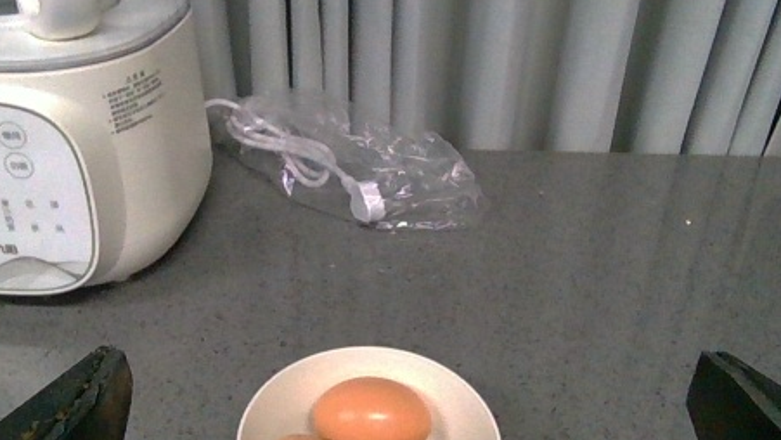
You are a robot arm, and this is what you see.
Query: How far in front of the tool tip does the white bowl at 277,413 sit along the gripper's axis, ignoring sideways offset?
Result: 6.6 inches
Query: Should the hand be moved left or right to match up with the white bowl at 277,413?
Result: left
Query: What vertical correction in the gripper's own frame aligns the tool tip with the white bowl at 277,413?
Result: down: 7.2 inches
